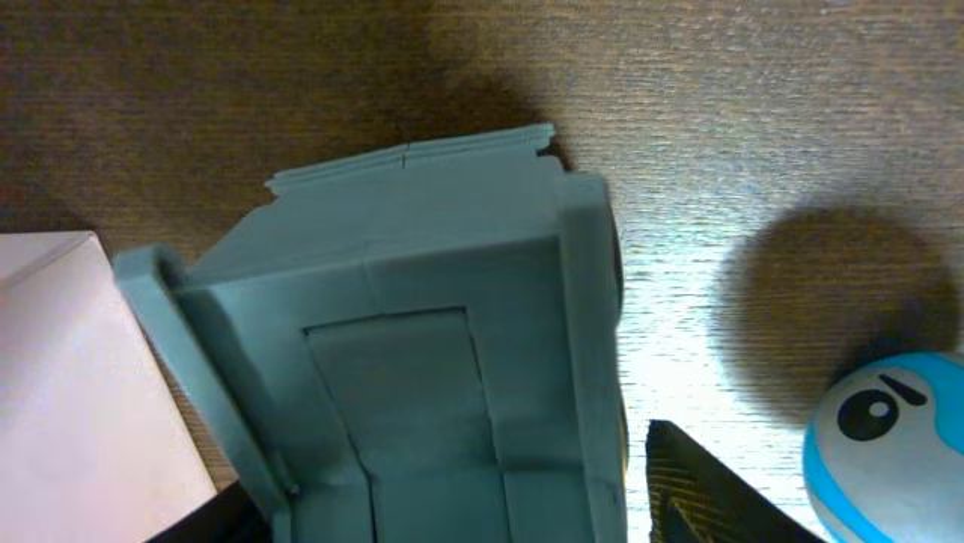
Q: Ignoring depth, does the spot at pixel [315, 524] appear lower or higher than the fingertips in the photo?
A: lower
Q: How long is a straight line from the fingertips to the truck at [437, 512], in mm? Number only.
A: 24
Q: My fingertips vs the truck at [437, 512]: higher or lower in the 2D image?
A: higher
